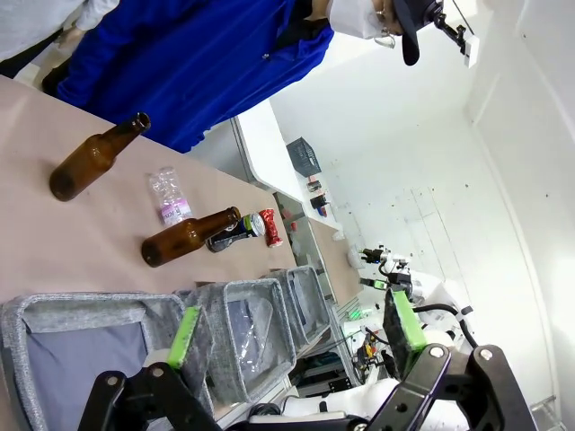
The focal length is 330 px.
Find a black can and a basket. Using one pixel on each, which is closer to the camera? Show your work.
Black can: at (250, 226), depth ≈ 70.2 cm
Basket: at (302, 154), depth ≈ 217.0 cm
Depths: 70.2 < 217.0
Closer to the camera: black can
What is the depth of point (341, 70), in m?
2.221
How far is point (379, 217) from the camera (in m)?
3.527
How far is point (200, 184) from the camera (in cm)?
82.0
